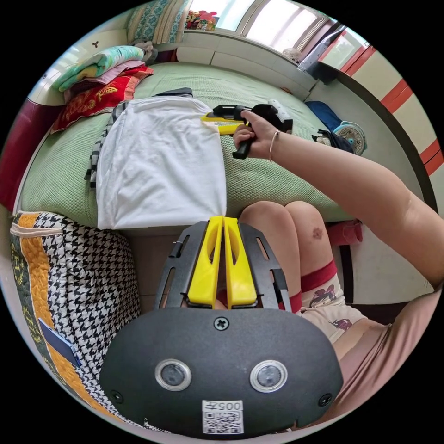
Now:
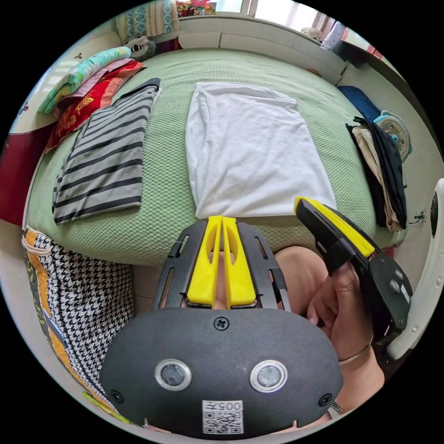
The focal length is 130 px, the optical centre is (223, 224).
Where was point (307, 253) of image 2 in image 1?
[303, 203]
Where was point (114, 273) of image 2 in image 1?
[125, 265]
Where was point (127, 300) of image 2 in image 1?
[135, 300]
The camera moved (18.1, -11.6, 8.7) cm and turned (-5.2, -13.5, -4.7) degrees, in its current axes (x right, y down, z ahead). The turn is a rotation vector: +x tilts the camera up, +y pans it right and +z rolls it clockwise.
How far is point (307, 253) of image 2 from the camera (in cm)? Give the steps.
Match in image 1: (303, 203)
Lens distortion: too large to triangulate
Depth ≈ 18.4 cm
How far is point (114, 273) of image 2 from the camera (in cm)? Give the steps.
Match in image 1: (125, 265)
Lens distortion: too large to triangulate
Depth ≈ 40.9 cm
